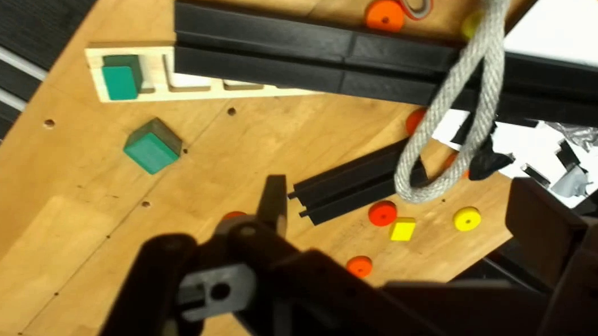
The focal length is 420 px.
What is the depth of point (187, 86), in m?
0.404
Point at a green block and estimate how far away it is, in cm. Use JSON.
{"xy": [152, 148], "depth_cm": 40.8}
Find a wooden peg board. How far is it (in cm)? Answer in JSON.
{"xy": [167, 86], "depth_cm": 39.2}
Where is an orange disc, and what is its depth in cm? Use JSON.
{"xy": [383, 16], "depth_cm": 38.9}
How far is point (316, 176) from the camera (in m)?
0.492
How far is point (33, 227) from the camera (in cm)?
47.6
